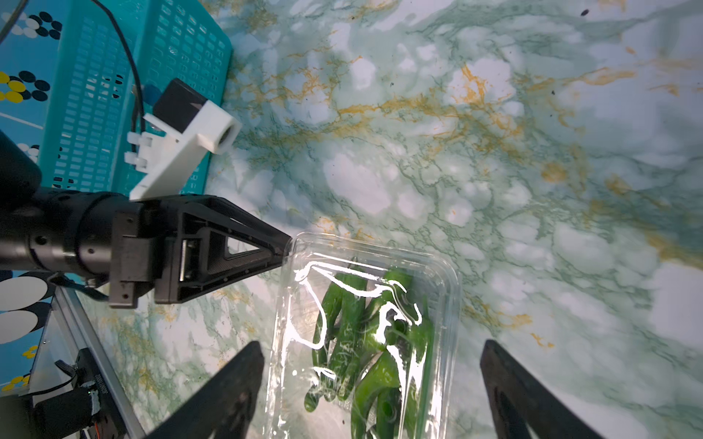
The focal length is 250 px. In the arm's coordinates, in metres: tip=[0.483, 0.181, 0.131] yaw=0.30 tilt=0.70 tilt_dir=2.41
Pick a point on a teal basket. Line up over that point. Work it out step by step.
Teal basket: pixel (179, 44)
Spot straight below the gripper: (420, 299)
Gap right in the image ≈ -0.253 m
Gap up in the image ≈ 0.248 m
Image right, in the arm's axes = (cos(yaw), sin(yaw)) = (cos(0.30), sin(0.30)) = (0.955, 0.296)
Image up, in the arm's axes = (-sin(yaw), cos(yaw)) = (-0.296, 0.955)
Move = gap right × image right + gap up × image up = -0.253 × (0.955, 0.296) + 0.248 × (-0.296, 0.955) = (-0.315, 0.162) m
Goal = tip + move = (0.483, 0.181) + (-0.315, 0.162) = (0.168, 0.343) m
Length of the move = √((-0.315)² + 0.162²) = 0.354 m
Already lined up (within 0.02 m)? 0.354 ≥ 0.02, so no
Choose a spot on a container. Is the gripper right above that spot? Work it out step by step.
Container: pixel (386, 361)
Spot straight below the gripper: (420, 299)
Gap right in the image ≈ -0.027 m
Gap up in the image ≈ -0.046 m
Image right, in the arm's axes = (cos(yaw), sin(yaw)) = (cos(0.30), sin(0.30)) = (0.955, 0.296)
Image up, in the arm's axes = (-sin(yaw), cos(yaw)) = (-0.296, 0.955)
Move = gap right × image right + gap up × image up = -0.027 × (0.955, 0.296) + (-0.046) × (-0.296, 0.955) = (-0.012, -0.052) m
Goal = tip + move = (0.483, 0.181) + (-0.012, -0.052) = (0.471, 0.129) m
Length of the move = √((-0.012)² + (-0.052)²) = 0.053 m
Lined up (within 0.02 m)? 0.053 ≥ 0.02, so no
